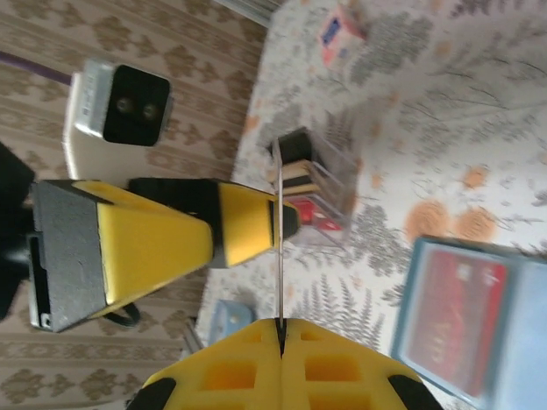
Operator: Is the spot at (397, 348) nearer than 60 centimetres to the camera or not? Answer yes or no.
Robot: Yes
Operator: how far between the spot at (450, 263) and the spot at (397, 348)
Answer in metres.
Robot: It comes to 0.084 metres.
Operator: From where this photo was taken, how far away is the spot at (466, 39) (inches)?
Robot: Roughly 11.4 inches from the viewpoint.
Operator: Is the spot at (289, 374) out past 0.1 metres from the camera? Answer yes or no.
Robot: No
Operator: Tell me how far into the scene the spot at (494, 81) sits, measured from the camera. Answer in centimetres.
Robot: It's 25.8 centimetres away.
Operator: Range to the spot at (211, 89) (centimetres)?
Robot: It's roughly 76.3 centimetres from the lens.
